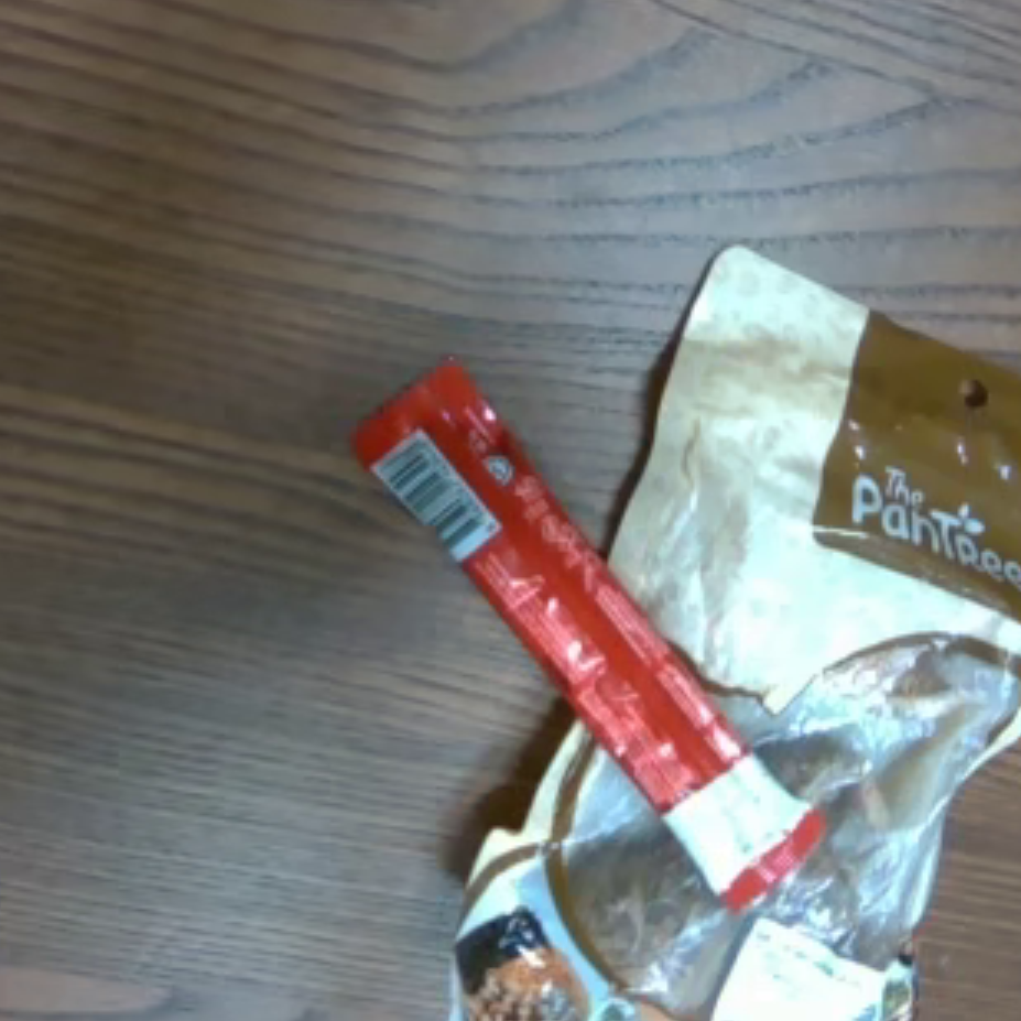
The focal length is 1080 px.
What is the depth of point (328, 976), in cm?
30.9
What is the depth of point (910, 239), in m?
0.28
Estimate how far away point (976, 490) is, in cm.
27.4
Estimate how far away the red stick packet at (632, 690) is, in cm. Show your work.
Actual size ≈ 15.9 cm
Edges: (397, 396), (781, 876)
Apparent size = √((781 − 397)² + (876 − 396)²) = 615 px
Depth = focal length × actual size / apparent size = 1080 × 15.9 / 615 = 27.9 cm
